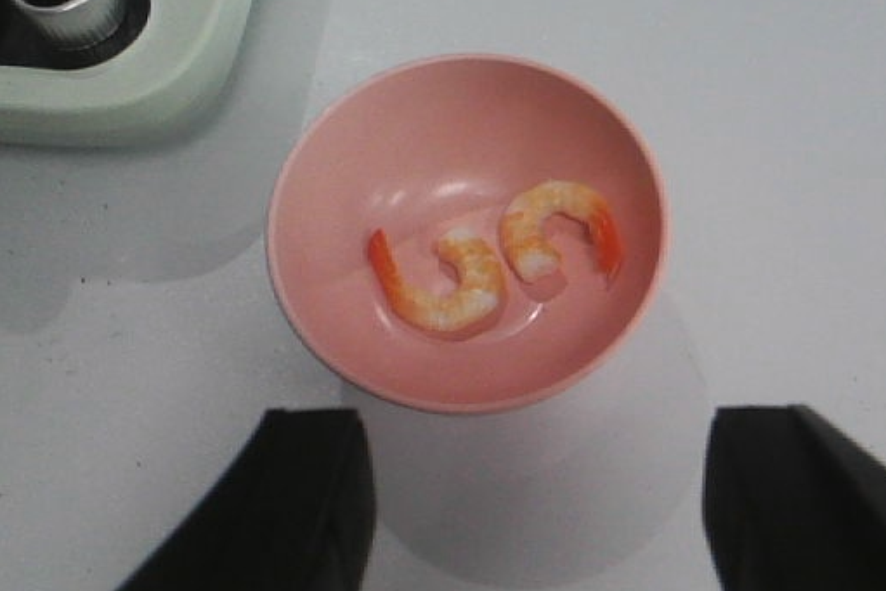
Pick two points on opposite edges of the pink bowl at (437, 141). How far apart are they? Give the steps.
Real size ~ 13.1 cm
Edge pixels: (267, 233), (664, 233)
Size in the image = 664 - 267 = 397 px
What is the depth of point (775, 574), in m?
0.086
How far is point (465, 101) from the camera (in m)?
0.322
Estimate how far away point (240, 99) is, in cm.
37.4
